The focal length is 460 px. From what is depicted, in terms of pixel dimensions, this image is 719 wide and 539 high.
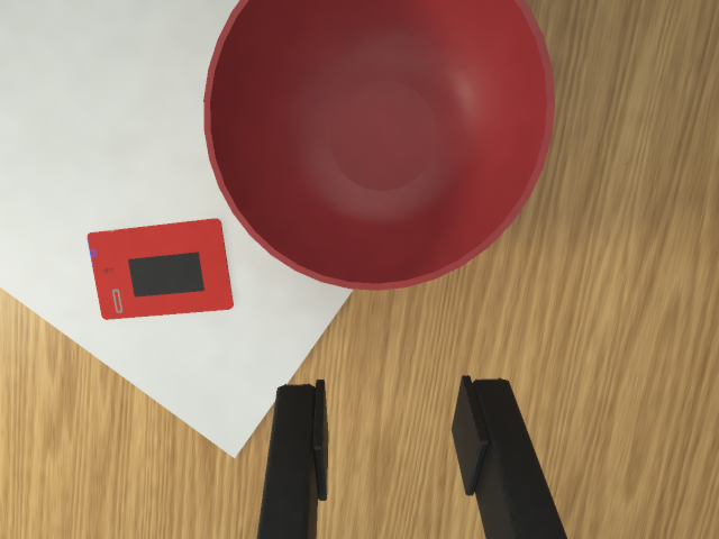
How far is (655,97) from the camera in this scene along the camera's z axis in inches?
8.97

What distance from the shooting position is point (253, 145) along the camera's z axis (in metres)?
0.23

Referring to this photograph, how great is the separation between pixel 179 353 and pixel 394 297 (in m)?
0.14

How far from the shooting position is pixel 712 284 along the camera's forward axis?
0.776 feet

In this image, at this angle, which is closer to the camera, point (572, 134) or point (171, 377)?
point (572, 134)

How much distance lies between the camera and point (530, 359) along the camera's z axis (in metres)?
0.26

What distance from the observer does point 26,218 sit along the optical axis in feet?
0.93

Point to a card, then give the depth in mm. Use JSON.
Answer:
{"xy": [161, 270], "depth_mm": 275}

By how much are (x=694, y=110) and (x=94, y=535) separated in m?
0.44

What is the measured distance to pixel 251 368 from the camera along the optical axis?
27.7 cm

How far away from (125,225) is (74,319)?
2.78 inches

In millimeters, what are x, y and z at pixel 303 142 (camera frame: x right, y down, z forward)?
(-30, -68, 245)

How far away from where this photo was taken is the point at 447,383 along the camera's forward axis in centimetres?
26.3

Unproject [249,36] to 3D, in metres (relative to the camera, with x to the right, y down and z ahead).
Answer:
(-0.048, -0.103, 0.204)

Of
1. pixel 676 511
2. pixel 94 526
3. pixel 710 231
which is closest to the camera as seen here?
pixel 710 231

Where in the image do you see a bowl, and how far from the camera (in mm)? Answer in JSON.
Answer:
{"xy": [378, 131], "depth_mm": 243}

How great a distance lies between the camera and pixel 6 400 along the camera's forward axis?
12.05 inches

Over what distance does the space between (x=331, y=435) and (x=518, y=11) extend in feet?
0.77

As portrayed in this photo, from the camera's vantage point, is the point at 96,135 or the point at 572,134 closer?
the point at 572,134
